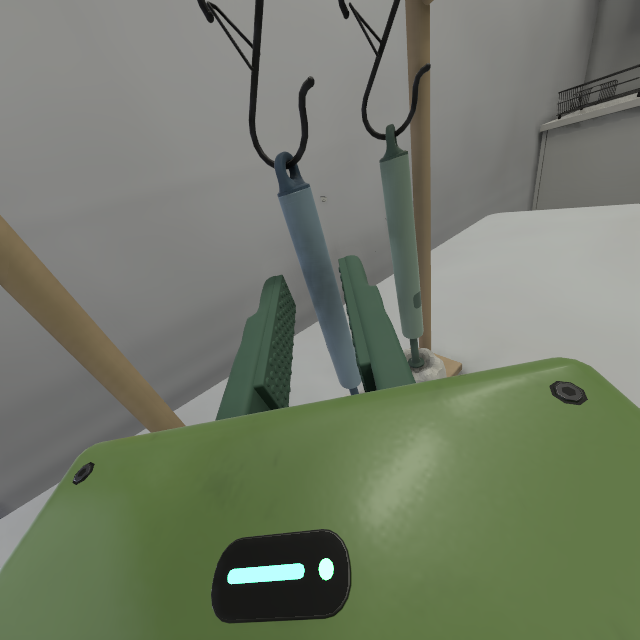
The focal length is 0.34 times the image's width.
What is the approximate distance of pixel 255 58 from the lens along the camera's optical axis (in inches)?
3.89

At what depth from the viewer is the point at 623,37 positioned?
4.468 feet

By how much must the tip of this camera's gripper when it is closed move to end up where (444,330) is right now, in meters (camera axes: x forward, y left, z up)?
(0.237, -0.197, -0.045)

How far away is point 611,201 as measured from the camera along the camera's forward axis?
1.308 m

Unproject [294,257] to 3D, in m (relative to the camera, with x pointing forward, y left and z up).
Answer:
(0.727, 0.076, 0.186)

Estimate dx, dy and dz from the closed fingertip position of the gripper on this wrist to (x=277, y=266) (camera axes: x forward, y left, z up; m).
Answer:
(0.561, 0.120, 0.126)

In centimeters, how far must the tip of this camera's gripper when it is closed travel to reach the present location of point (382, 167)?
7.9

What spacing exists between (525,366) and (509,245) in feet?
2.248

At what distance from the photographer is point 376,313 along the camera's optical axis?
0.276 ft

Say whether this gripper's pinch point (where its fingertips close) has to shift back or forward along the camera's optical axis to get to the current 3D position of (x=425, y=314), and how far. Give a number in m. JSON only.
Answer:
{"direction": "forward", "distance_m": 0.121}

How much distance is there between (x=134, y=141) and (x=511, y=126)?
1612 millimetres

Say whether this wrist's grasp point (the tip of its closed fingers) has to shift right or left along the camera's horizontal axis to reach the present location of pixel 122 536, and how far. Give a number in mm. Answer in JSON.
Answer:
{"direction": "left", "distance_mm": 30}

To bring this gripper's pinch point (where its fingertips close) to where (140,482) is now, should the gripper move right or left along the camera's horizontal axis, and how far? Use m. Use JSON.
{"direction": "left", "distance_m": 0.032}

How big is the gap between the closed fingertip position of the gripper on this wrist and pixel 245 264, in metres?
0.558

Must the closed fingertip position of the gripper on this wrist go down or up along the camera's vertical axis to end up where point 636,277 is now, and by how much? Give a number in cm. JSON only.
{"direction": "up", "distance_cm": 3.5}

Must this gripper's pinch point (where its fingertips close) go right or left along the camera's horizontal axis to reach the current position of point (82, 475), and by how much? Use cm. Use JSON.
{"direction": "left", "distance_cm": 4.8}

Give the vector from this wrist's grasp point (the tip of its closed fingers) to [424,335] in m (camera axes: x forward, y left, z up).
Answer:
(0.138, -0.124, -0.046)

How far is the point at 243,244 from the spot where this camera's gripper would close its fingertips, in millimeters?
556

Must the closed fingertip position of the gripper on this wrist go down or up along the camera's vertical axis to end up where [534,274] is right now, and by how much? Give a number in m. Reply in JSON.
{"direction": "up", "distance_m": 0.054}

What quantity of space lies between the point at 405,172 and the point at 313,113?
26.71 inches
